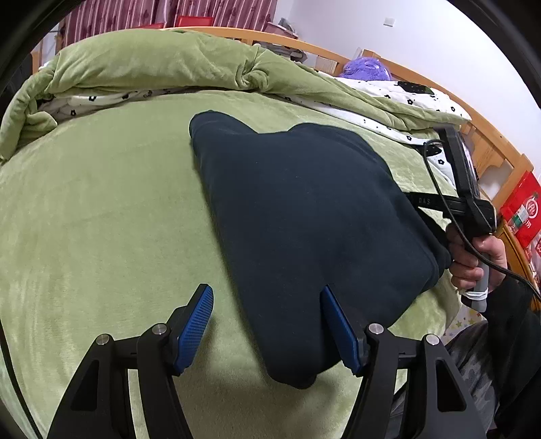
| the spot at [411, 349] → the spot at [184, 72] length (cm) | 66.7 |
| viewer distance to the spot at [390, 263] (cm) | 14.5 |
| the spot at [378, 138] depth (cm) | 55.2 |
